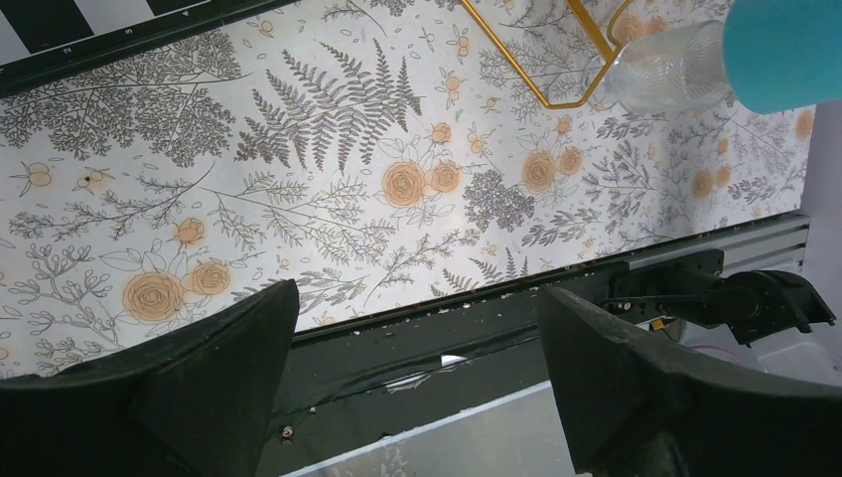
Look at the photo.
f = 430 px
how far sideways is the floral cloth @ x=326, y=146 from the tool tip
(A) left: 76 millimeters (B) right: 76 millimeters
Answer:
A
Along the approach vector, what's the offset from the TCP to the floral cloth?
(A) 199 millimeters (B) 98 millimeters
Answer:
A
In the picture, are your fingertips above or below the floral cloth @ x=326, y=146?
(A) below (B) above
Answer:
A
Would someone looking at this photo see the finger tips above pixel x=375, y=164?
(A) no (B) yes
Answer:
A
